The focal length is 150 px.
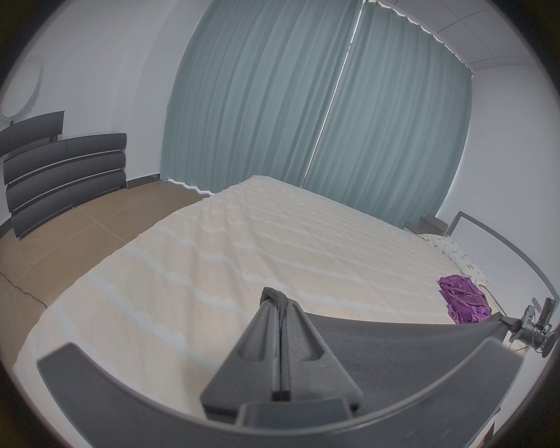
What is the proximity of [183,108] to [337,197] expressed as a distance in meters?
1.886

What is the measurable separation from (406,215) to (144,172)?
300.1 centimetres

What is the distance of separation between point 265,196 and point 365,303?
0.547m

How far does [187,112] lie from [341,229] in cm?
184.2

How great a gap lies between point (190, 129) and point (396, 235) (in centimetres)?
210.6

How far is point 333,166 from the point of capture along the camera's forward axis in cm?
131.1

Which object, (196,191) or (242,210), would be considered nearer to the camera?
(242,210)

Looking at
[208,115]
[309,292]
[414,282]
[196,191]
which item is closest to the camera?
[309,292]

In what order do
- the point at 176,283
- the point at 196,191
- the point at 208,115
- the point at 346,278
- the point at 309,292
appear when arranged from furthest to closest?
the point at 196,191
the point at 208,115
the point at 346,278
the point at 309,292
the point at 176,283

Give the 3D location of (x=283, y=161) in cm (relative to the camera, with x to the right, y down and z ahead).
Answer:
(4.1, -59.1, 137.3)

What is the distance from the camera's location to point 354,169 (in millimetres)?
1300

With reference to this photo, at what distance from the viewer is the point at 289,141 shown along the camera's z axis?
1.291 metres

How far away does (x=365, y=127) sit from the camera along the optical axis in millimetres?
1126

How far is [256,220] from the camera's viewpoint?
44.3cm

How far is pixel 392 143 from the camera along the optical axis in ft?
3.736

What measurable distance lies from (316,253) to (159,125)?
2.017 m

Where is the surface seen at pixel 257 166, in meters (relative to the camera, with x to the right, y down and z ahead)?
(-0.218, -0.565, 1.429)

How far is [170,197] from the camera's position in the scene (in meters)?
1.268

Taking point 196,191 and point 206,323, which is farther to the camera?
point 196,191

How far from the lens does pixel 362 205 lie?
143.5cm

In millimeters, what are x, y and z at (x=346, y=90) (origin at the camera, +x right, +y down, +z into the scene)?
(599, -1184, 1004)

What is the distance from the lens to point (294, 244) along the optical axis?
0.389 meters

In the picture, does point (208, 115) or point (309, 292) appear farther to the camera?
point (208, 115)
